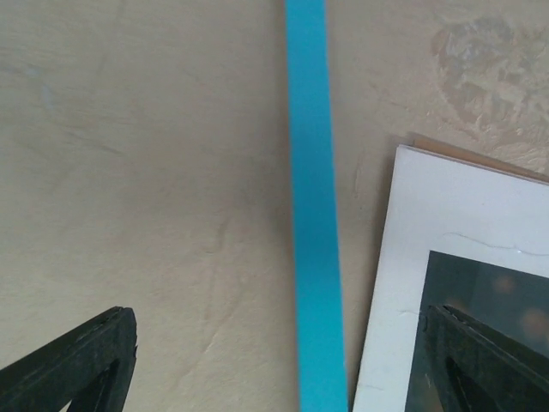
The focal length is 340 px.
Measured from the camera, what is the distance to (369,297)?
6.66 inches

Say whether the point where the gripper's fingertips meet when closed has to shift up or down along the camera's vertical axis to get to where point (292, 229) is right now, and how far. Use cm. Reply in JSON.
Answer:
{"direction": "up", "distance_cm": 2.2}

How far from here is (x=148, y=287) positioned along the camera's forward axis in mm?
162

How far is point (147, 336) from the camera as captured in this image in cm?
15.8

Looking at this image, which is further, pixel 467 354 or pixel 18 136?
pixel 18 136

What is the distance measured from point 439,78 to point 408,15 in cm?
4.4

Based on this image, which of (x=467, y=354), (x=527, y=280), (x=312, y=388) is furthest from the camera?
(x=527, y=280)

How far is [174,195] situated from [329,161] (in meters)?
0.082

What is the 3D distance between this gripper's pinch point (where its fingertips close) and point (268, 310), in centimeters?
7.3

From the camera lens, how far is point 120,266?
0.532 feet

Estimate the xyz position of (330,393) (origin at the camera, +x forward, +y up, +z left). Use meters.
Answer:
(0.156, -0.087, -0.026)

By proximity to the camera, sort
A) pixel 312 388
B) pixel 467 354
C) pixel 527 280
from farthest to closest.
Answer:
pixel 527 280 > pixel 312 388 > pixel 467 354

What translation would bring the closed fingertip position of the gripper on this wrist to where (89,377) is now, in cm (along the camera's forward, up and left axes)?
(-2.2, -0.4, 4.3)

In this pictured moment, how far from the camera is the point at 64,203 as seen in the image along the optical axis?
0.164m

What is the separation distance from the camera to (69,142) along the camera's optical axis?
169mm

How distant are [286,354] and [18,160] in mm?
164

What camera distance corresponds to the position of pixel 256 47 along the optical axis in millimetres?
188

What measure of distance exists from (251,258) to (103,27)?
149 millimetres

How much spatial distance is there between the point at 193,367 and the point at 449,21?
0.245 m

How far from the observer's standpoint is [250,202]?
17.4cm

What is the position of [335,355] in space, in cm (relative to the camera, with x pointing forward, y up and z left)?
(15.9, -7.1, -2.9)

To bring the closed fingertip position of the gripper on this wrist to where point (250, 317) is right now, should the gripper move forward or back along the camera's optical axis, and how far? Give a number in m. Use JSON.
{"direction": "forward", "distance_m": 0.069}

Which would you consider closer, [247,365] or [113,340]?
[113,340]

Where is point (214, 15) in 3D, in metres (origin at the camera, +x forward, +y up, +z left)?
(0.188, 0.109, 0.035)

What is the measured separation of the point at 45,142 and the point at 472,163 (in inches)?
8.99

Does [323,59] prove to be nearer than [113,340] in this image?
No

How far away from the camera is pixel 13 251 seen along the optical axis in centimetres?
15.8
